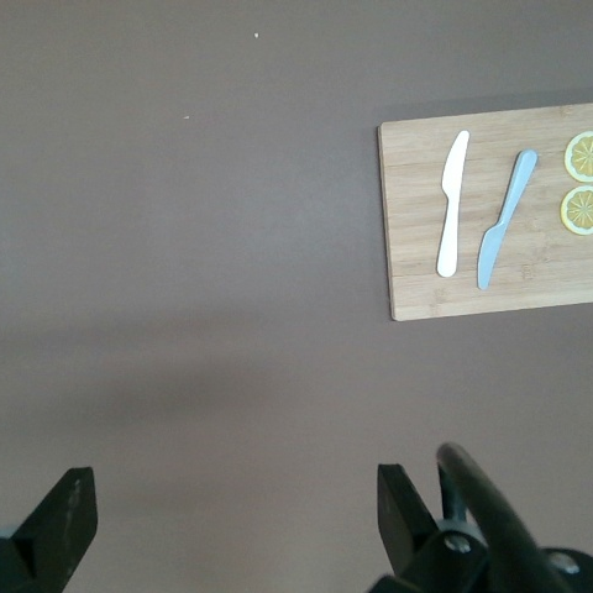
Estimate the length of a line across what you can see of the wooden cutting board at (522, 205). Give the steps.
Actual span ~ 23.9 cm
Opposite edges: (514, 110), (532, 307)
Apparent span = sqrt((532 - 514)**2 + (307 - 110)**2) = 198 px
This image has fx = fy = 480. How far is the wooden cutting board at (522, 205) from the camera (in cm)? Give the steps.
Distance = focal length * actual span / apparent span = 480 * 23.9 / 198 = 57.9 cm
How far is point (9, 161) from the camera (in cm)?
57.5
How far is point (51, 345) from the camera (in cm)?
59.7
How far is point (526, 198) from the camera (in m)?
0.575
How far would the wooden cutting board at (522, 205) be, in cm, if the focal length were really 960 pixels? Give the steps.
Distance = focal length * actual span / apparent span = 960 * 23.9 / 198 = 115.9 cm
